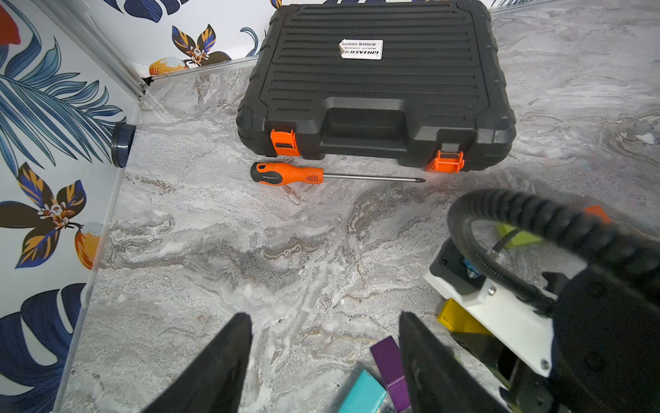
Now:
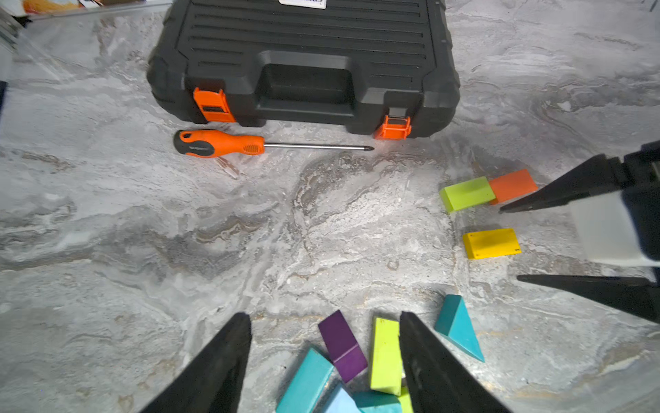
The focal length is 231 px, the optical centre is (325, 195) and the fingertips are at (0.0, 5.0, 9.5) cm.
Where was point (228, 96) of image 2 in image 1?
[297, 135]
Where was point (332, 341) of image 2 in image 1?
[385, 367]
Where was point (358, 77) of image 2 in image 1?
[411, 117]
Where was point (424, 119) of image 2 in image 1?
[478, 154]
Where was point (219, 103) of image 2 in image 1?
[290, 141]
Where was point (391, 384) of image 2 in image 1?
out of view
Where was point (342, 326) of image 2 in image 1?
[395, 352]
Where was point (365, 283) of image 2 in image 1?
[417, 312]
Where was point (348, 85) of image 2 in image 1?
[402, 123]
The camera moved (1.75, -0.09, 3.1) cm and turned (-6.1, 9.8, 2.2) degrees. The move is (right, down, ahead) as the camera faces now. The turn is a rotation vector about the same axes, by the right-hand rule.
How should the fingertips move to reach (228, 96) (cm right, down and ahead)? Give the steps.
Match in image 1: (297, 135)
Lens distortion: small
Without the rotation = (297, 135) rotated by (6.1, -9.8, -2.2) degrees = (251, 107)
Shift in x = 251 − 228 = 23 px
Pixels from centre = 251 − 325 = -74 px
Depth = (focal length × move right − pixels from centre × move ahead) / shift = (231 × 1.75 − (-74) × 3.1) / 23 = (404.25 − (-229.4)) / 23 = 633.65 / 23 = 27.6 cm
Right of the camera ≈ -11.5 cm
Down from the camera ≈ -10.9 cm
From the fingertips = (right, down, depth) − fingertips = (-11.5, -10.9, 27.6) − (0.0, 5.0, 9.5) = (-11.5, -15.9, 18.1) cm
Between the fingers? no
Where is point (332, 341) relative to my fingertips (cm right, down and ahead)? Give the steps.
Match in image 1: (385, 367)
Lens distortion: small, but non-square pixels can throw off triangulation
Depth ≈ 23.5 cm
Right of the camera ≈ 0.8 cm
Down from the camera ≈ 14.0 cm
From the fingertips = (right, down, depth) − fingertips = (0.8, 14.0, 23.5) − (0.0, 5.0, 9.5) = (0.8, 9.0, 14.0) cm
Between the fingers? no
